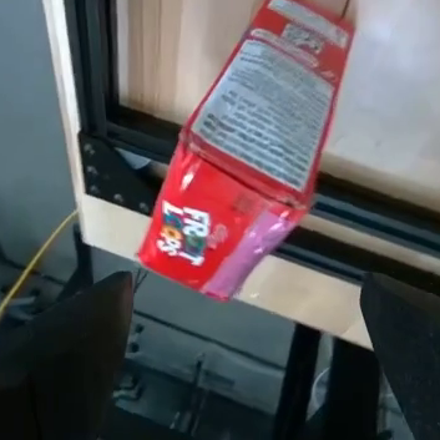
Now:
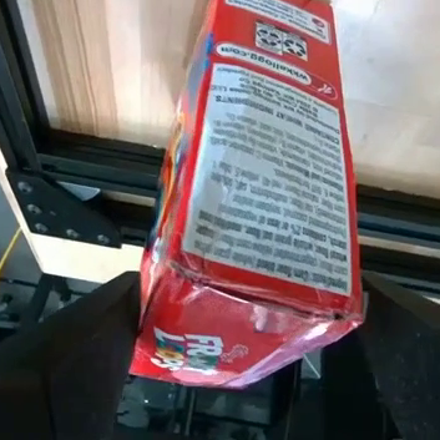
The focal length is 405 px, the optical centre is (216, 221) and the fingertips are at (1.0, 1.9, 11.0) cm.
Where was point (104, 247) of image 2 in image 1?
[143, 215]
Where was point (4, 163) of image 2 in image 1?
[77, 126]
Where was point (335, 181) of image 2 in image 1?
[314, 125]
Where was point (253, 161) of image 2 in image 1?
[254, 96]
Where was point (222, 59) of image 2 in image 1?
[253, 37]
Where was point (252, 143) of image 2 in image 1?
[256, 87]
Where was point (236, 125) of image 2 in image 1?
[249, 74]
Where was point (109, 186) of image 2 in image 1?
[158, 158]
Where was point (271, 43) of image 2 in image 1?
[294, 36]
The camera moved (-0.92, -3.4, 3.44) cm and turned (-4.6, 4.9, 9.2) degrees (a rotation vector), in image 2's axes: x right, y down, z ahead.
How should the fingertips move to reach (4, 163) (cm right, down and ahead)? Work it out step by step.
Same point in image 1: (77, 126)
Lens distortion: small
Corrected for the turn = (77, 126) rotated by (4.6, -4.9, -9.2) degrees = (17, 115)
Parallax in y = 115 - 163 = -48 px
Pixels from centre = 115 - 221 = -106 px
Depth = (focal length · move down - pixels from centre · move ahead) / parallax = (405 · (-3.4) - (-106) · 3.44) / (-48) = (-1377 - (-364.64)) / (-48) = -1012.36 / (-48) = 21.1 cm
Right of the camera = (x - centre x) · depth / focal length = (4 - 216) · 21.1 / 405 = -11.0 cm
Down from the camera = (y - centre y) · depth / focal length = (163 - 221) · 21.1 / 405 = -3.0 cm
Offset = (right, down, depth) - fingertips = (-11.0, -3.0, 21.1) - (1.0, 1.9, 11.0) = (-12.0, -4.9, 10.1) cm
Between the fingers? no
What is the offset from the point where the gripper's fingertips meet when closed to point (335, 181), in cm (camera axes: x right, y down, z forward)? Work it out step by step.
Same point in image 1: (314, 125)
Lens distortion: small
Corrected for the turn = (314, 125) rotated by (4.6, -4.9, -9.2) degrees = (261, 80)
Parallax in y = 80 - 181 = -101 px
Pixels from centre = 80 - 221 = -141 px
Depth = (focal length · move down - pixels from centre · move ahead) / parallax = (405 · (-3.4) - (-141) · 3.44) / (-101) = (-1377 - (-485.04)) / (-101) = -891.96 / (-101) = 8.8 cm
Right of the camera = (x - centre x) · depth / focal length = (335 - 216) · 8.8 / 405 = 2.6 cm
Down from the camera = (y - centre y) · depth / focal length = (181 - 221) · 8.8 / 405 = -0.9 cm
Offset = (right, down, depth) - fingertips = (2.6, -0.9, 8.8) - (1.0, 1.9, 11.0) = (1.6, -2.8, -2.2) cm
Between the fingers? no
